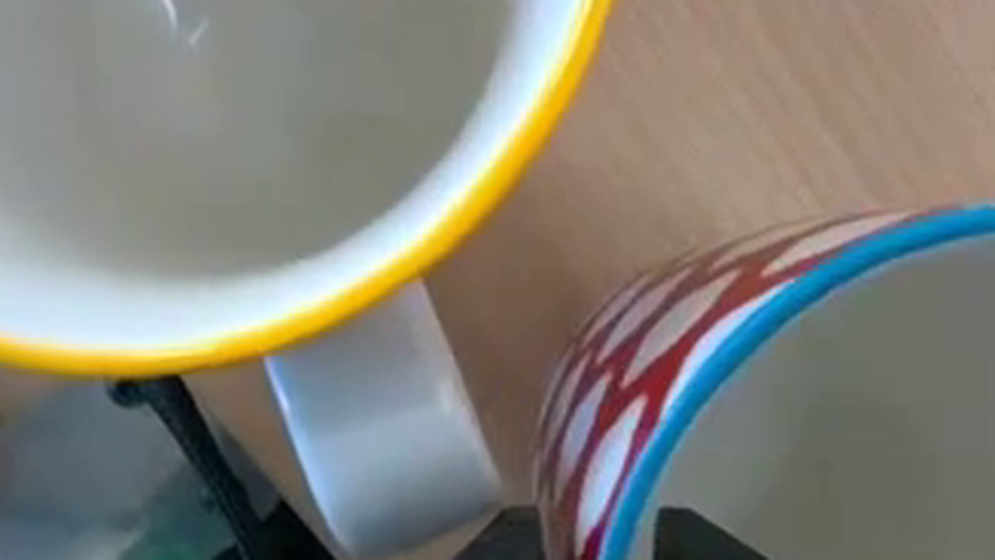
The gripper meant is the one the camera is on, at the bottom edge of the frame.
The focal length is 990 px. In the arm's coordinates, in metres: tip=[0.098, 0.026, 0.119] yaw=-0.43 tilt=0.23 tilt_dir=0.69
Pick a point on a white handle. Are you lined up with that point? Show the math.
White handle: at (384, 427)
Spot straight below the gripper: (516, 411)
Gap right in the image ≈ -0.024 m
Gap up in the image ≈ 0.011 m
Image right, in the arm's axes = (cos(yaw), sin(yaw)) = (cos(-0.43), sin(-0.43)) = (0.909, -0.417)
Image up, in the arm's axes = (-sin(yaw), cos(yaw)) = (0.417, 0.909)
Move = gap right * image right + gap up * image up = -0.024 * (0.909, -0.417) + 0.011 * (0.417, 0.909) = (-0.017, 0.020) m
New position = tip + move = (0.098, 0.026) + (-0.017, 0.020) = (0.081, 0.046) m
Length of the move = sqrt((-0.017)^2 + 0.020^2) = 0.026 m
Lined up (within 0.02 m)? 0.026 >= 0.02, so no
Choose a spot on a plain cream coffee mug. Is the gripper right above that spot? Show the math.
Plain cream coffee mug: at (254, 126)
Spot straight below the gripper: (516, 411)
Gap right in the image ≈ -0.049 m
Gap up in the image ≈ 0.054 m
Image right, in the arm's axes = (cos(yaw), sin(yaw)) = (cos(-0.43), sin(-0.43)) = (0.909, -0.417)
Image up, in the arm's axes = (-sin(yaw), cos(yaw)) = (0.417, 0.909)
Move = gap right * image right + gap up * image up = -0.049 * (0.909, -0.417) + 0.054 * (0.417, 0.909) = (-0.022, 0.070) m
New position = tip + move = (0.098, 0.026) + (-0.022, 0.070) = (0.076, 0.096) m
Length of the move = sqrt((-0.022)^2 + 0.070^2) = 0.073 m
Lined up (within 0.02 m)? 0.073 >= 0.02, so no
